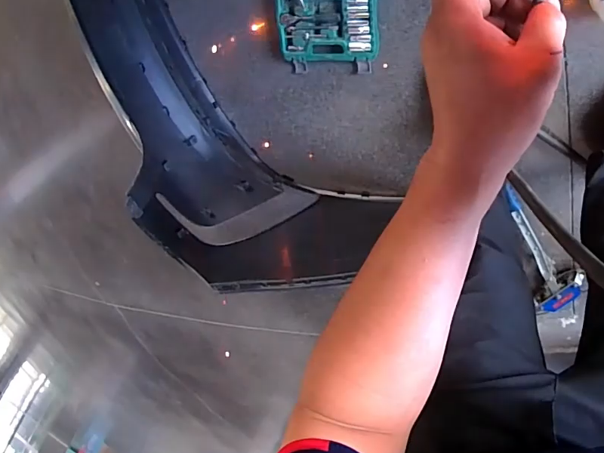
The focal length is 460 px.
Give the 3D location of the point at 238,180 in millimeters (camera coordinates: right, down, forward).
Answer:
(-176, -115, 1244)

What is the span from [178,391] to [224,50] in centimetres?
201.9

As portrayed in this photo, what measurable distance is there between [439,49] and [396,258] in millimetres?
130

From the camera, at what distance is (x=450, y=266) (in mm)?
284

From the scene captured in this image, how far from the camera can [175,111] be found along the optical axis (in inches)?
48.44

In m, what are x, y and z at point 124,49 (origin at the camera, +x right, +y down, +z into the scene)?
(-0.529, -0.439, 1.152)

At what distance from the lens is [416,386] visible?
0.308 m

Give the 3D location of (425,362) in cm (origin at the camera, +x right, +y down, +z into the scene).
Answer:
(8.0, 9.5, 30.5)

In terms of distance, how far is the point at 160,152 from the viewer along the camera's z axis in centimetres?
116.8

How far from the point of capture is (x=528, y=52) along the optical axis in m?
0.220

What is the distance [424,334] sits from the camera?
29.3 centimetres

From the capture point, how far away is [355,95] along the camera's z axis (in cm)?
109.1

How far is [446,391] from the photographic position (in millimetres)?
514

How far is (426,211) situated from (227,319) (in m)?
1.704

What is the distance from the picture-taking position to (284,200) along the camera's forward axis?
1.375 m
